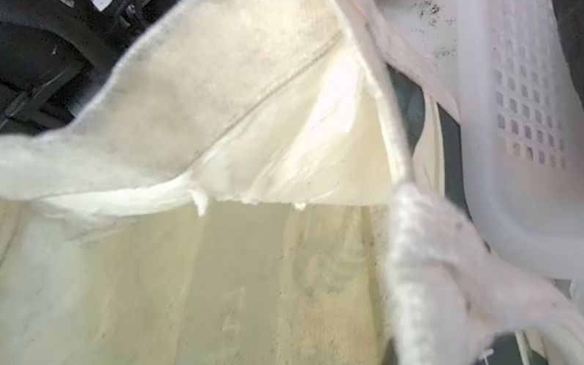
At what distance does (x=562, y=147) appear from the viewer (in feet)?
0.815

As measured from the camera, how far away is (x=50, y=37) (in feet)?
0.827

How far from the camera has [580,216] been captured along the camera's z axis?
0.689 ft

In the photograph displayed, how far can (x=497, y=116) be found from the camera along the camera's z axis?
0.209 metres
